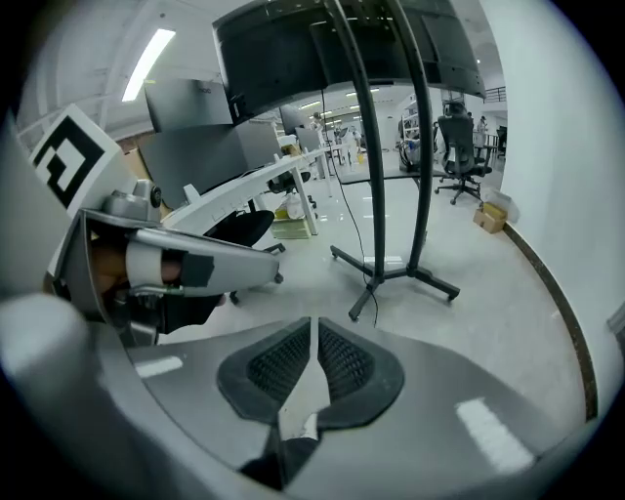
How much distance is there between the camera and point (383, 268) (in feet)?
2.282

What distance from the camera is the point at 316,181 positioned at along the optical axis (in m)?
3.421

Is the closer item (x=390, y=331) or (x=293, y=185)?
(x=390, y=331)

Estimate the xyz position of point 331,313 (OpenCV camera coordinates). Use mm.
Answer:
(88, 367, 761)

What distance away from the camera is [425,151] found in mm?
387

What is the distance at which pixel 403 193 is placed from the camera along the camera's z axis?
1.810 metres

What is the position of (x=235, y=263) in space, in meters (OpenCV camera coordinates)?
(-0.050, 0.010, 0.086)

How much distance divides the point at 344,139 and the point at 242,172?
4157 millimetres

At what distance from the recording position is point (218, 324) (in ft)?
2.742

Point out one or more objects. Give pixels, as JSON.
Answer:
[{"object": "dark screen", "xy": [342, 50]}, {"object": "cable", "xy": [350, 211]}]

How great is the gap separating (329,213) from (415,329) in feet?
4.889

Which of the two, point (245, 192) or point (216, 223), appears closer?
point (216, 223)

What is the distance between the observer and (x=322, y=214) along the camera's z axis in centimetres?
180.4

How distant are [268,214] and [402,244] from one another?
1052 mm

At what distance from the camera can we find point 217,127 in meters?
0.425

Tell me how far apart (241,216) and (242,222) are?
114mm

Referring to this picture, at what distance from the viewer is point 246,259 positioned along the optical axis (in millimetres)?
91

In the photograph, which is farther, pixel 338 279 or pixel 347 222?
pixel 347 222
